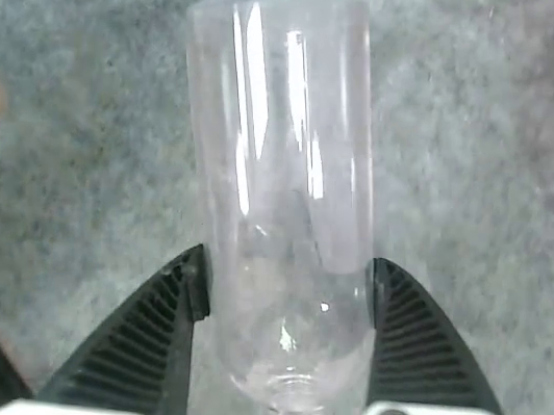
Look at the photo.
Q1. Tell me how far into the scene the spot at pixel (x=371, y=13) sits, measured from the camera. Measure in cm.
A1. 16.7 cm

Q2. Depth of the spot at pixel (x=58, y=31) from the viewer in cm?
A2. 16.4 cm

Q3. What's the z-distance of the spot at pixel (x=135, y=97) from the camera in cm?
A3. 17.1 cm

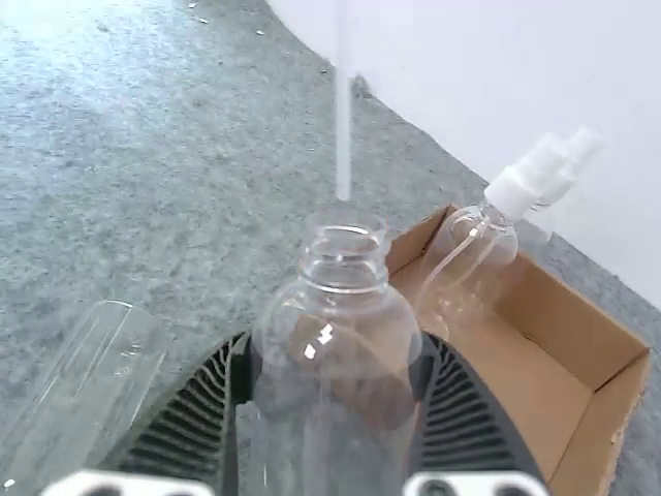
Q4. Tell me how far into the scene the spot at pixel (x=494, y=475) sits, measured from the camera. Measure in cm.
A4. 7.7 cm

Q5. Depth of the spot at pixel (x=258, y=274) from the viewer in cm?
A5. 29.8 cm

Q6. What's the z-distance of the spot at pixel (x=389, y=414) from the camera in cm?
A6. 11.1 cm

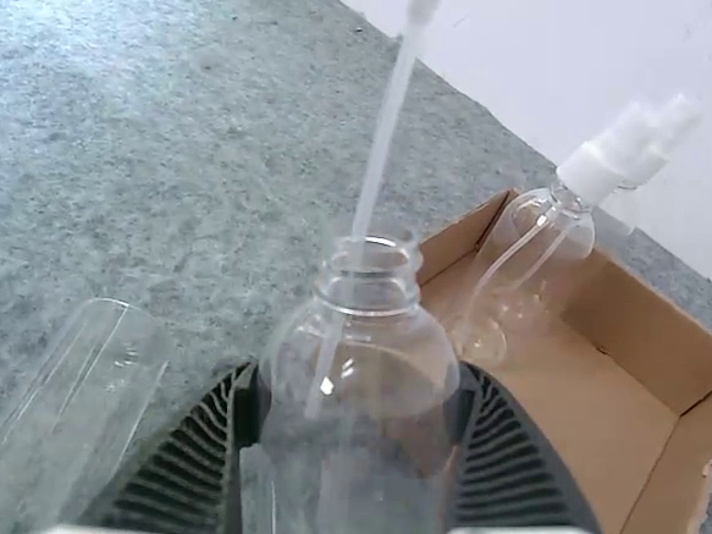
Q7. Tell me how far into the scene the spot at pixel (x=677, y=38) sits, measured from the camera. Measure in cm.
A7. 37.3 cm

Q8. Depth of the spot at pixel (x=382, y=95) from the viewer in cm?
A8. 45.4 cm

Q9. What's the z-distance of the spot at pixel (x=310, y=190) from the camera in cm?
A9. 34.8 cm

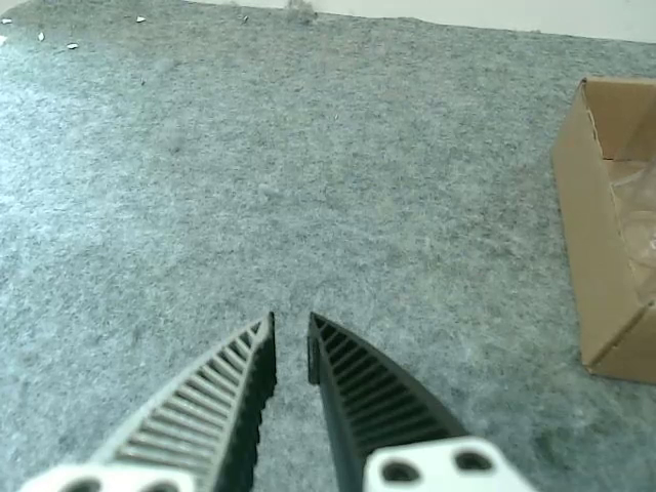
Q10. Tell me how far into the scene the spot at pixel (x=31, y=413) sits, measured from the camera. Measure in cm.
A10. 18.9 cm

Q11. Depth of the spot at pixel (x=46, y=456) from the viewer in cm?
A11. 17.9 cm

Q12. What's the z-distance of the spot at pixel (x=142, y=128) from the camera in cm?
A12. 29.2 cm

